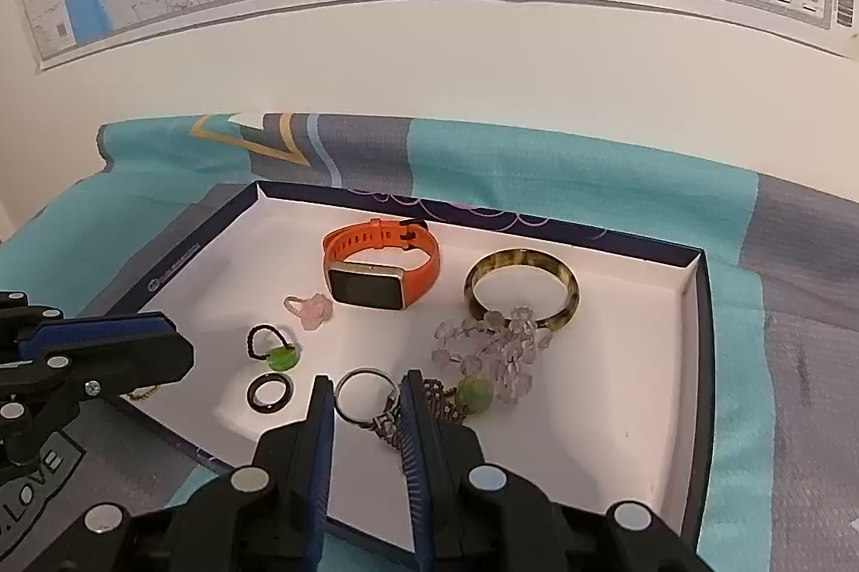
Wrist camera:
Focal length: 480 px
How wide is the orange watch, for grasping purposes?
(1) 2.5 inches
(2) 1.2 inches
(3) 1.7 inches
1

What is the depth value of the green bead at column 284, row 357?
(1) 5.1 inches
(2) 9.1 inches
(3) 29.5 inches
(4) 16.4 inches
2

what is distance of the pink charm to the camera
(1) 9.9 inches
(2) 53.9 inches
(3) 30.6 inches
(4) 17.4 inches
1

